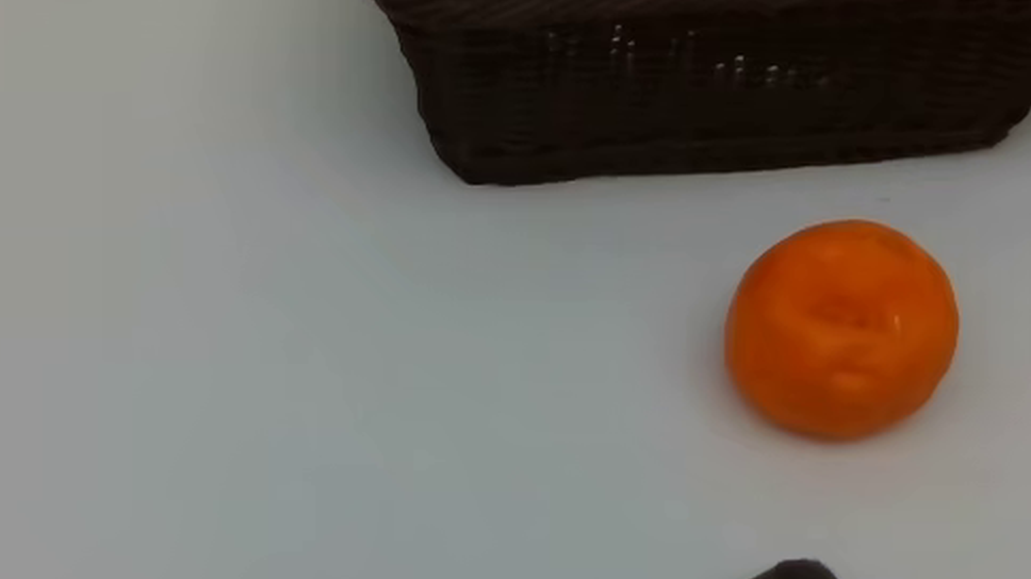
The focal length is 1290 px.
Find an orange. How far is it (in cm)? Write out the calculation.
Pixel: (842, 322)
Edge pixels: (842, 222), (842, 437)
Size in the image = 437 - 222 = 215 px
Actual size ≈ 7.3 cm
Depth = focal length * actual size / size in the image = 1290 * 7.3 / 215 = 43.8 cm
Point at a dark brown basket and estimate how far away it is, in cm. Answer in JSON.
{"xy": [563, 67], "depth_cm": 46.4}
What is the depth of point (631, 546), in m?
0.428
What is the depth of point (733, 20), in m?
0.451
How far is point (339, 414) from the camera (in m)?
0.460
